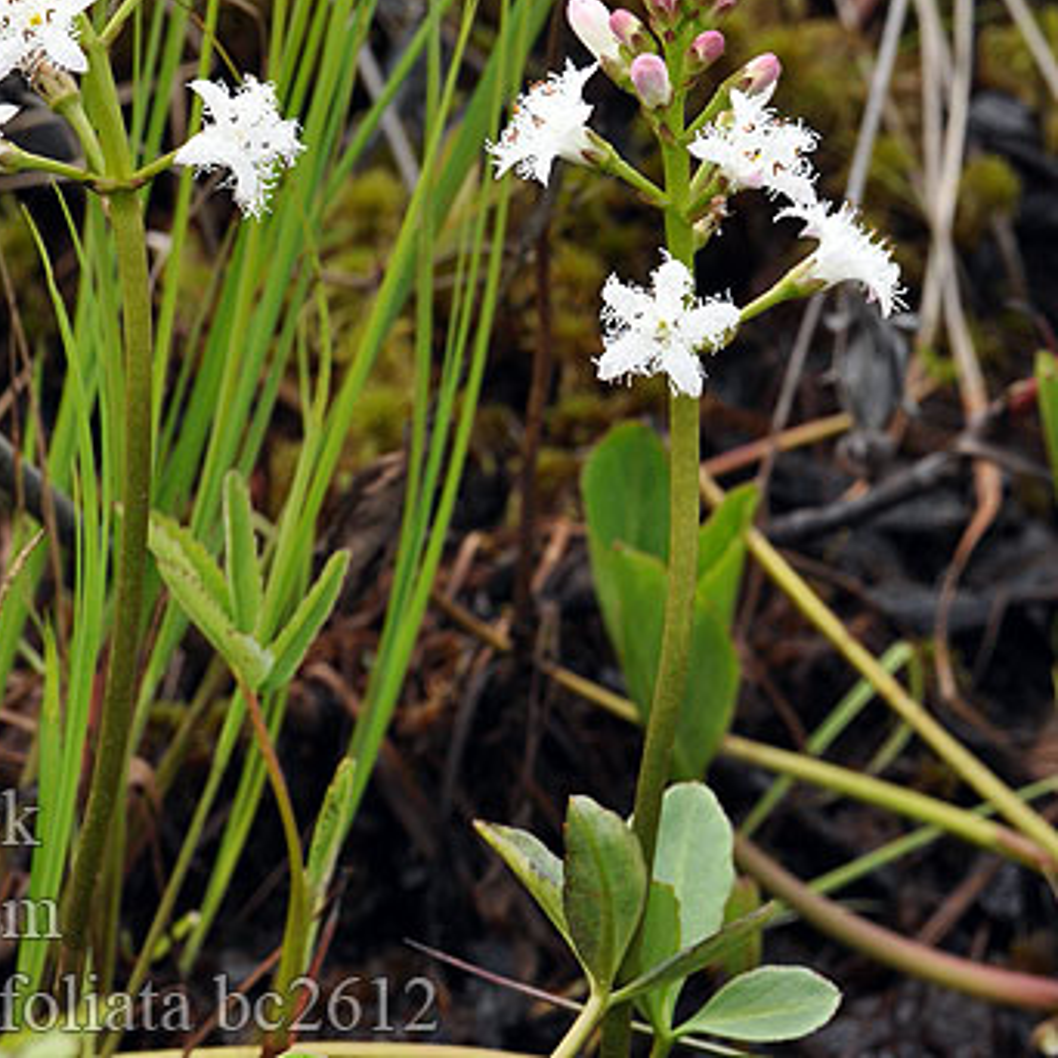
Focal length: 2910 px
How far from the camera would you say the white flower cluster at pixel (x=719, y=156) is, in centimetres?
Looks like 38.0cm.
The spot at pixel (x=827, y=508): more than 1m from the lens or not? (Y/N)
N
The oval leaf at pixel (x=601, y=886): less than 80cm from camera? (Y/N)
Y
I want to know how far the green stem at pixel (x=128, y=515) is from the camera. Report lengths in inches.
16.1in or so.
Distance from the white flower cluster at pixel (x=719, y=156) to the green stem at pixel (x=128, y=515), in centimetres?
Best guess: 9.8cm.
